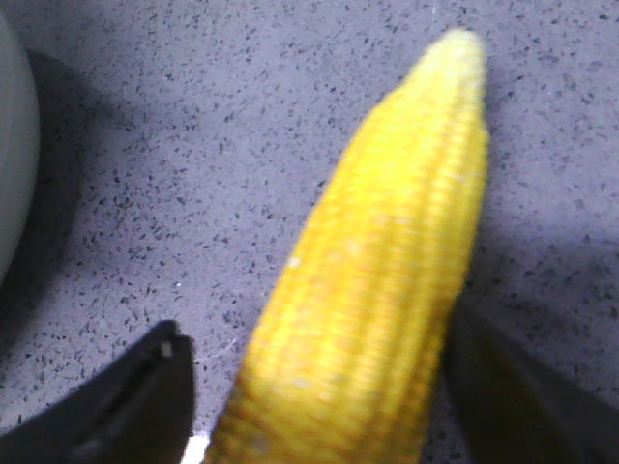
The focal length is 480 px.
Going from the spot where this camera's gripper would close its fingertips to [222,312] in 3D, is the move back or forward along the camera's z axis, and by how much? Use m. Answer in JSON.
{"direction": "forward", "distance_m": 0.052}

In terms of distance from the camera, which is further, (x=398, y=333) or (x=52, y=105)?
(x=52, y=105)

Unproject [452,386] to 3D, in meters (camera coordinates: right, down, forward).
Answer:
(0.033, 0.038, 0.110)

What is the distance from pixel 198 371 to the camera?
164 millimetres

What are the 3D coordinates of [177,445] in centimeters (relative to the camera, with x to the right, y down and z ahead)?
(-2.8, 5.0, 10.6)

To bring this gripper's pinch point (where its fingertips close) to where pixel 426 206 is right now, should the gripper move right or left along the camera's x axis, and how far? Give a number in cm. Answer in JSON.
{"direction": "right", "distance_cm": 2.7}

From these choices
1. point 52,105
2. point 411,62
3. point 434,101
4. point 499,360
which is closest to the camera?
point 499,360

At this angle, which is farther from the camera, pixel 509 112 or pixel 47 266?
pixel 47 266

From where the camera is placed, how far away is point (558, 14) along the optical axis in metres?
0.18

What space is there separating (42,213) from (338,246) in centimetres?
14.5

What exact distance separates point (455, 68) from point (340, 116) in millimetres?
51

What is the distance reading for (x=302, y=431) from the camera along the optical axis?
0.10 m

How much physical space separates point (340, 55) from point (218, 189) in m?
0.07

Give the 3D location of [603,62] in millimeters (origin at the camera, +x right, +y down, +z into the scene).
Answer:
(104, -56, 168)

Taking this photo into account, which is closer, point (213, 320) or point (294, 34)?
point (213, 320)

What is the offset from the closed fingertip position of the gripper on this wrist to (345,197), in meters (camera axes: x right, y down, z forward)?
(0.008, -0.038, 0.014)

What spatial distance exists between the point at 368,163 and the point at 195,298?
0.271 feet

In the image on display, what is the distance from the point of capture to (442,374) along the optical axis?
11.9cm

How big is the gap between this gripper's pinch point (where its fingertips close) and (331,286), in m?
0.02

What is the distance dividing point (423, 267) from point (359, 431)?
1.57 inches

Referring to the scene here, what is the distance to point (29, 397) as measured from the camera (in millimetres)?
175

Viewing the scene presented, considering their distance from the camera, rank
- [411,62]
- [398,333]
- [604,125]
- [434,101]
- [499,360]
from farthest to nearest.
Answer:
1. [411,62]
2. [604,125]
3. [434,101]
4. [398,333]
5. [499,360]

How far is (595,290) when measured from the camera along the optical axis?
0.14 metres

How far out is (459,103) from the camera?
5.35 inches

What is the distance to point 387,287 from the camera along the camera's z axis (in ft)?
0.37

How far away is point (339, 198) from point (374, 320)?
0.121ft

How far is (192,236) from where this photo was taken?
0.18m
